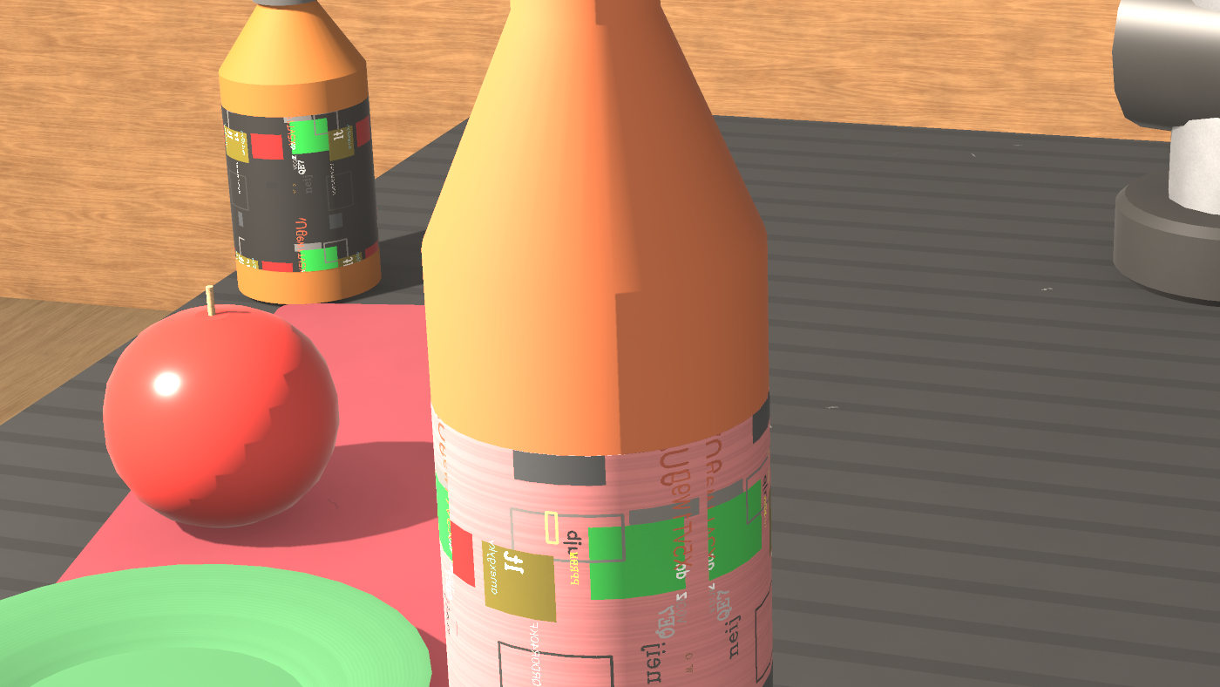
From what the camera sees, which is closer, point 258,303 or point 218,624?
point 218,624

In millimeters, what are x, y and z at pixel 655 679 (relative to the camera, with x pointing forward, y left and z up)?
(524, -10, -73)

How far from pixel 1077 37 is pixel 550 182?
2.880 m

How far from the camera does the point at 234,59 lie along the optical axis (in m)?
1.039

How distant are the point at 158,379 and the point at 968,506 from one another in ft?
0.928

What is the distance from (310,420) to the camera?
0.814 m

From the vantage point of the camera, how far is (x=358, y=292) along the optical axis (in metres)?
1.069

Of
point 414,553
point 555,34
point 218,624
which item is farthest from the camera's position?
point 414,553

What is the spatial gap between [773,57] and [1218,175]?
2.421 m

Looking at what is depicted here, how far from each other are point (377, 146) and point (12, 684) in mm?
2976

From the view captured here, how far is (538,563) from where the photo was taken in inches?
20.31

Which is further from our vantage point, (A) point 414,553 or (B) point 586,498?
(A) point 414,553

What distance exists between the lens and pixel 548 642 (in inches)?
20.55

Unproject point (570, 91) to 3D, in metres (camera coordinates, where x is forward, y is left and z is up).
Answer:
(0.494, 0.008, 0.052)

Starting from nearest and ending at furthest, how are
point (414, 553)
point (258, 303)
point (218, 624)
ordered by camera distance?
point (218, 624) → point (414, 553) → point (258, 303)

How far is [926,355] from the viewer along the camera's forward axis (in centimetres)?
98.0

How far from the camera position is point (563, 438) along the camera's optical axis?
504mm

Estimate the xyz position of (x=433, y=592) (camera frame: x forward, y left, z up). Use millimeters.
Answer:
(785, 58, -81)

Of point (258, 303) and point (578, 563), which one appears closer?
point (578, 563)

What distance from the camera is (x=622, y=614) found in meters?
0.517

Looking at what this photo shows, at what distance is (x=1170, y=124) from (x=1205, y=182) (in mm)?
30

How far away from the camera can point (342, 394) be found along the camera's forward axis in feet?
3.133

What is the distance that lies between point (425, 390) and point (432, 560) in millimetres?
158
